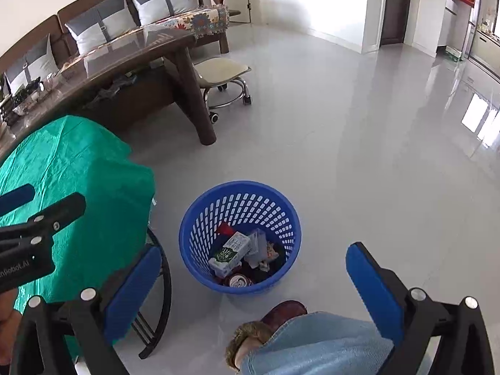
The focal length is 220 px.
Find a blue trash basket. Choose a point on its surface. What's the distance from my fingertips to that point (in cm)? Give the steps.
Where the fingertips would meet: at (253, 248), depth ≈ 12.9 cm
Blue trash basket: at (245, 204), depth ≈ 57.5 cm
Forward = object depth − fingertip depth = 57.5 − 12.9 = 44.6 cm
Right of the fingertips ≈ -1.7 cm
Down from the fingertips ≈ 1.1 cm
Distance = √(forward² + right² + down²) = √(44.6² + (-1.7)² + 1.1²) = 44.6 cm
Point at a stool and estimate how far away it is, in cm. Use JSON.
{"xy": [215, 71], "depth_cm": 97.4}
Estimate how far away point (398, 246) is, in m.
0.638
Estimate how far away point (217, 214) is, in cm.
56.9
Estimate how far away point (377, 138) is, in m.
0.951
